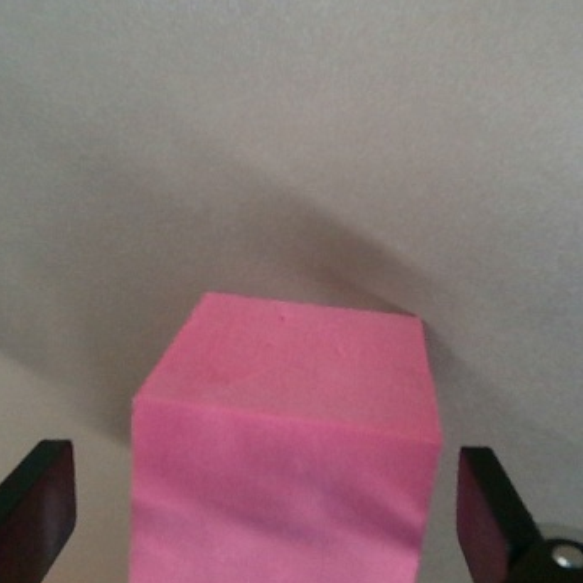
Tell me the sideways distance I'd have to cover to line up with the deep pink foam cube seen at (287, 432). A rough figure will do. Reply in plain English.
Roughly 6mm right.
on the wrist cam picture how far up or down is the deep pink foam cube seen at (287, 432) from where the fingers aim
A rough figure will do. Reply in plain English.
28mm up relative to the gripper axis.
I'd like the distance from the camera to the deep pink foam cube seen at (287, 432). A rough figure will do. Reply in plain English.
I'd estimate 123mm.
